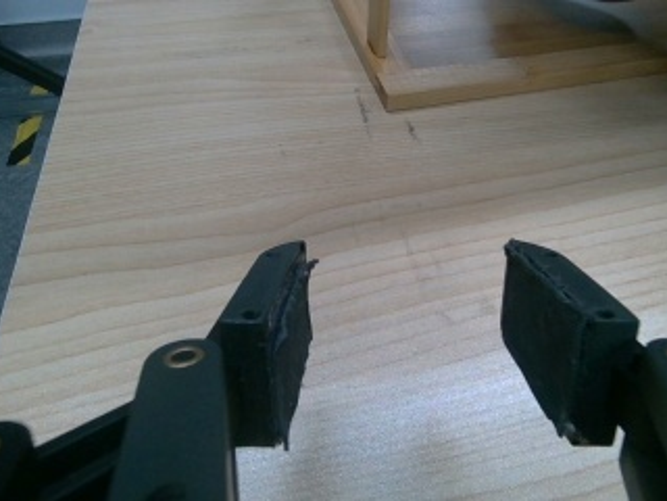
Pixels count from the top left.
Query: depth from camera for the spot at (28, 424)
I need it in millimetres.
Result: 138 millimeters
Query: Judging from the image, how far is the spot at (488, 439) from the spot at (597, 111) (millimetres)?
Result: 185 millimeters
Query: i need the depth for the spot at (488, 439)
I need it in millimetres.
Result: 132 millimeters
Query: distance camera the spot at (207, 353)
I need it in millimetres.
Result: 70 millimeters
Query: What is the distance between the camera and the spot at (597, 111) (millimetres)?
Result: 227 millimeters
